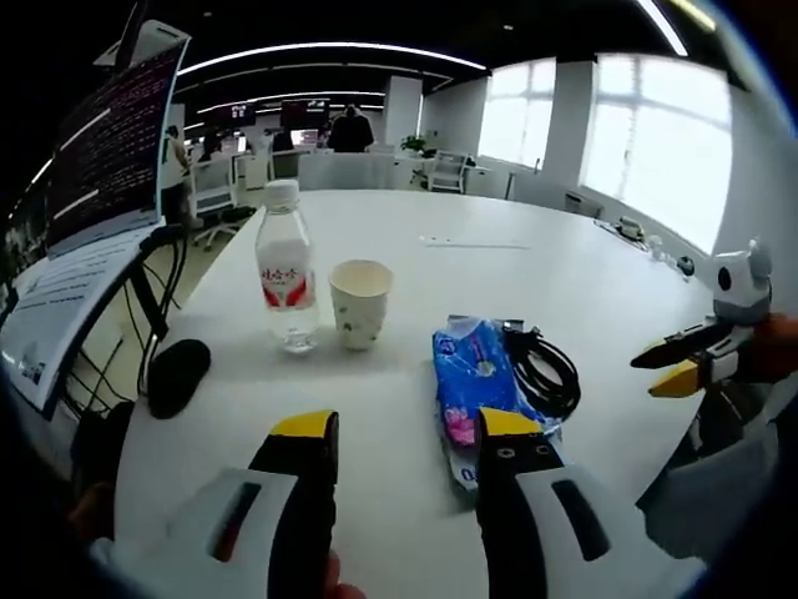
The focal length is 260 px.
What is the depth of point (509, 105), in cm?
309.7
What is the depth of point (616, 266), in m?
0.643
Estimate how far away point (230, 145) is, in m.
2.317
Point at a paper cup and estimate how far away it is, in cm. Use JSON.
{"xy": [358, 281], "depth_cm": 28.7}
